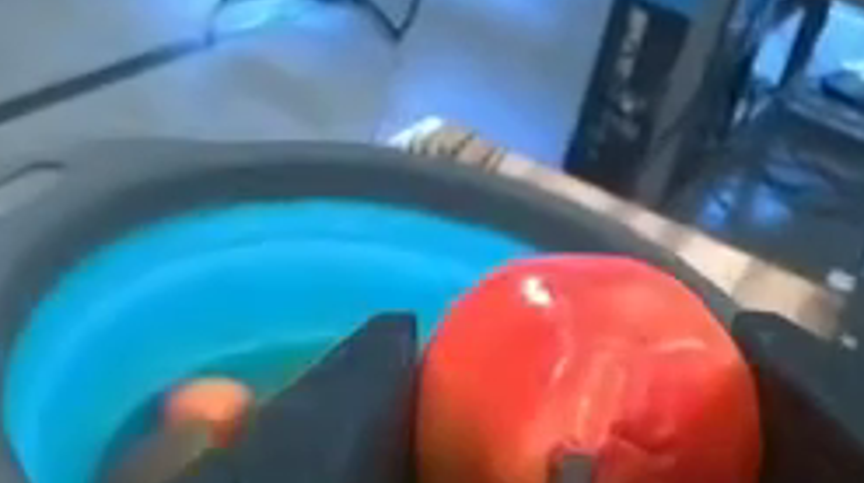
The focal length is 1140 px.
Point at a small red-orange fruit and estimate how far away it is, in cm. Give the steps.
Position in the image: (585, 414)
Opposite edges: (418, 441), (760, 441)
Size in pixels = 760 - 418 = 342 px
Actual size ≈ 2.8 cm
Depth = focal length × actual size / size in pixels = 1140 × 2.8 / 342 = 9.3 cm
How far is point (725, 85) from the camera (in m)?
2.16
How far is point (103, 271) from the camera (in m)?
0.29
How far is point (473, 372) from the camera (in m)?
0.09
